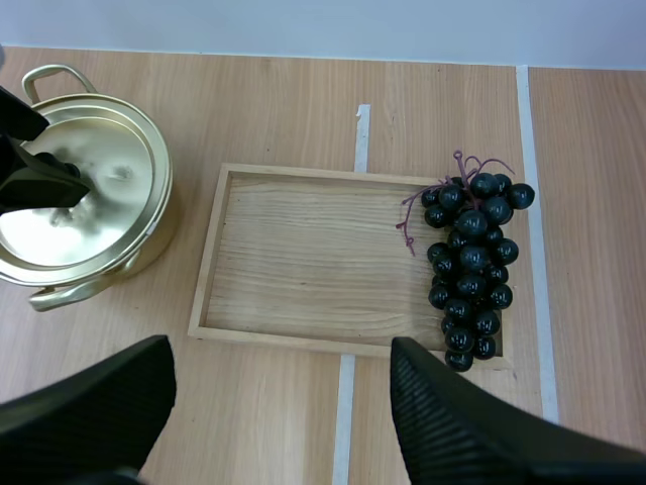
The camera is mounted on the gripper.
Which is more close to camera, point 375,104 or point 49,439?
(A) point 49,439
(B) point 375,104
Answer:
A
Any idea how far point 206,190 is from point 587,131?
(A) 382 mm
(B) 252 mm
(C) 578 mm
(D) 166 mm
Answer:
A
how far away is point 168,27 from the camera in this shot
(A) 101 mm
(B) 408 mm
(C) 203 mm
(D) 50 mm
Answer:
B
